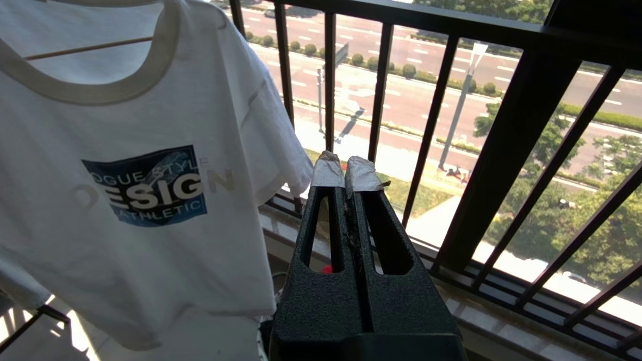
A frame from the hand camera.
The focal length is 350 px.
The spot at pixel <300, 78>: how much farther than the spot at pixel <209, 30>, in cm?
55.8 cm
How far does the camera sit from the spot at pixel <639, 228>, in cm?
75.9 cm
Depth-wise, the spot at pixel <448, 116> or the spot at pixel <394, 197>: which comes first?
the spot at pixel <448, 116>
